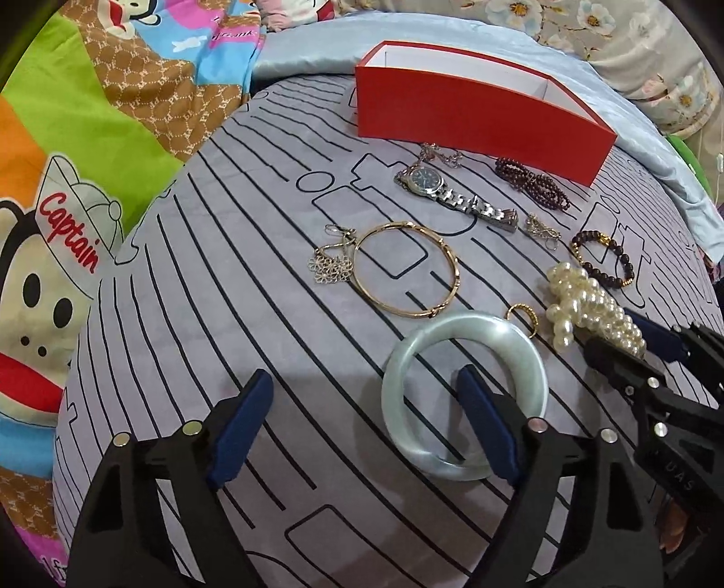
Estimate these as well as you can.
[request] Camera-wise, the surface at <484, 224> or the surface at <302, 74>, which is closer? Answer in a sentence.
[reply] Depth-wise, of the surface at <484, 224> and the surface at <302, 74>, the nearer is the surface at <484, 224>.
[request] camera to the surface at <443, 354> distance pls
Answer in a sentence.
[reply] Looking through the camera, the surface at <443, 354> is about 12.4 cm away.
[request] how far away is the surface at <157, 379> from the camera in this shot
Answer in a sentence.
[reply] Along the camera's viewing axis, the surface at <157, 379> is 11.4 cm out.
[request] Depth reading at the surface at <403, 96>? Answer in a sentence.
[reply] The z-distance from the camera to the surface at <403, 96> is 17.0 cm.
